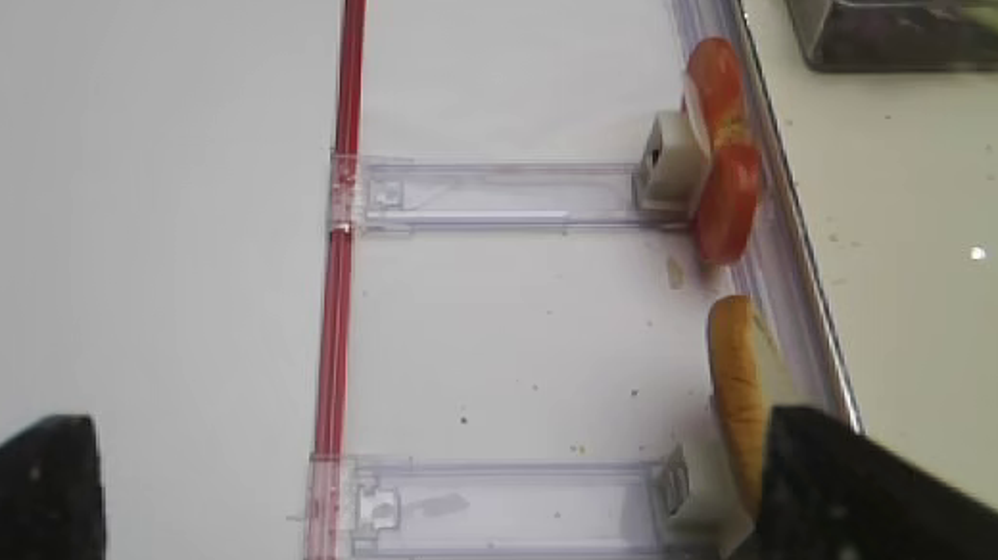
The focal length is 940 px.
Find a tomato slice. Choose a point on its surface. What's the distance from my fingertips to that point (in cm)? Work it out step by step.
Where the fingertips would meet: at (434, 475), depth ≈ 12.1 cm
Tomato slice: at (734, 186), depth ≈ 34.3 cm
Forward = object depth - fingertip depth = 34.3 - 12.1 = 22.2 cm
Right of the fingertips ≈ 11.1 cm
Down from the fingertips ≈ -5.4 cm
Distance = √(forward² + right² + down²) = √(22.2² + 11.1² + (-5.4)²) = 25.4 cm
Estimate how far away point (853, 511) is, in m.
0.097
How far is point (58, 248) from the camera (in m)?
0.394
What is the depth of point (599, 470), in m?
0.340
